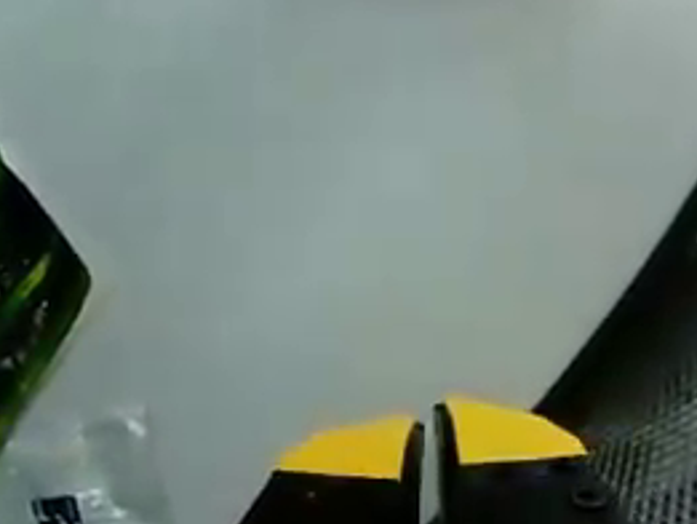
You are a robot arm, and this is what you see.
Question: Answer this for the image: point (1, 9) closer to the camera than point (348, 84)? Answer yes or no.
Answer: no

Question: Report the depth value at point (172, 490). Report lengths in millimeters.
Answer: 149mm

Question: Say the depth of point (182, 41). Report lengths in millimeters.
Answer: 199mm

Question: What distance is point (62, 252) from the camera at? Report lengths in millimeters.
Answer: 177mm

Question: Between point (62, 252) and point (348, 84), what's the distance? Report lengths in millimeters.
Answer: 113mm

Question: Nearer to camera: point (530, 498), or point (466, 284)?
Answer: point (530, 498)

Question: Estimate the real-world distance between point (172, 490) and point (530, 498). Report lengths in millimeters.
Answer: 107mm

